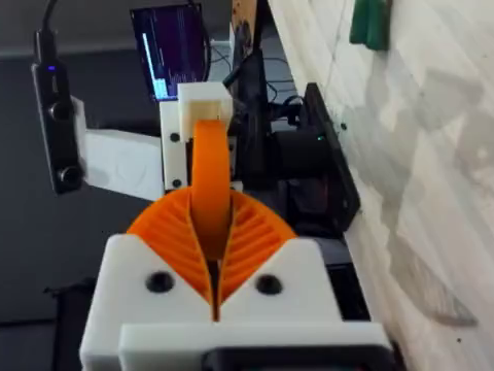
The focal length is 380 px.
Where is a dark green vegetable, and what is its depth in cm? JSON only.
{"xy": [369, 21], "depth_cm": 31.7}
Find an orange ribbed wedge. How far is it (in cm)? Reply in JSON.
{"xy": [209, 191], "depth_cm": 18.3}
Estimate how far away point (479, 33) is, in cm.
22.2
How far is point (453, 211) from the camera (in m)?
0.255
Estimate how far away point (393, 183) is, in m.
0.328
